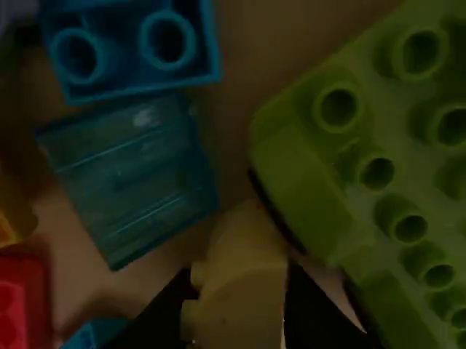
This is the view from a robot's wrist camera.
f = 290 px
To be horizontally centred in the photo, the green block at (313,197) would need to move left.
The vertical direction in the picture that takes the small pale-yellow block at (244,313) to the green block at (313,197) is up.
